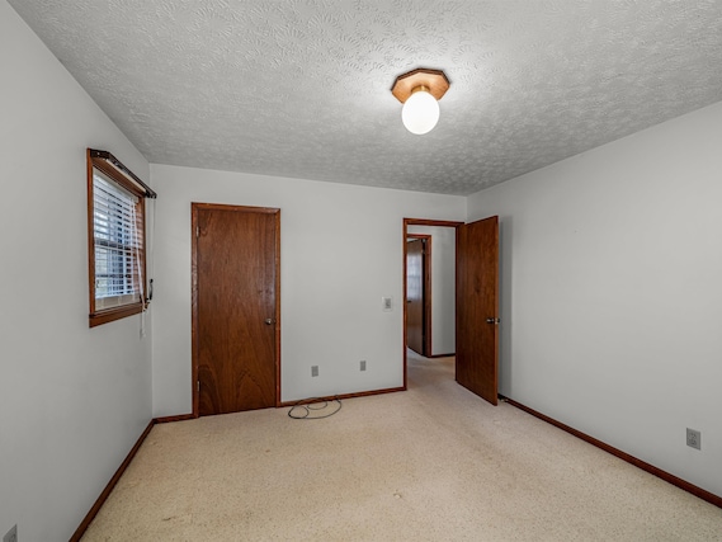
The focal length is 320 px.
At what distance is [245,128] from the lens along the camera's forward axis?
2.34 meters

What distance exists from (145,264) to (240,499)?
210 cm

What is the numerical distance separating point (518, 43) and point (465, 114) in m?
0.66

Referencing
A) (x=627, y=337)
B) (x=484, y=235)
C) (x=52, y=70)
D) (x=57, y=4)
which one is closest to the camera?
(x=57, y=4)

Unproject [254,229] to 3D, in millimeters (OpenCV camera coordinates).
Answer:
(-1108, -436, 3404)

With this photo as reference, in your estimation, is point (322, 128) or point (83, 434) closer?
point (83, 434)

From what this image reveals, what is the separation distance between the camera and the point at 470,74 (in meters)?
1.64

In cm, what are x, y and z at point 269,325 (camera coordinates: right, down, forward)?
(-96, 58, 345)

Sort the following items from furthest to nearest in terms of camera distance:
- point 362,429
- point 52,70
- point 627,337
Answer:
point 362,429 → point 627,337 → point 52,70

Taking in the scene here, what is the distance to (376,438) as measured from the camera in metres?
2.75

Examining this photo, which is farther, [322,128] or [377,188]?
[377,188]

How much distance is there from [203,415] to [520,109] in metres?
3.79

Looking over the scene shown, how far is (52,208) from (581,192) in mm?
3598

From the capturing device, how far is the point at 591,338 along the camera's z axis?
104 inches

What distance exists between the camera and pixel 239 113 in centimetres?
212

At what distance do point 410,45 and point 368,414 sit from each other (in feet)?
10.1

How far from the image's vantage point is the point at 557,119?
2126 millimetres

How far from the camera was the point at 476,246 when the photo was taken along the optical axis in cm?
374

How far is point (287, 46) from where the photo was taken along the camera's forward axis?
1469mm

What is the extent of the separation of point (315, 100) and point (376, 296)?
2.37 m

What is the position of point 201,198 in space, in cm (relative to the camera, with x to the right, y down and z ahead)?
(-158, -72, 324)

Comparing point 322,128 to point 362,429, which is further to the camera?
point 362,429

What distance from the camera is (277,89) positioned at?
1.83 m
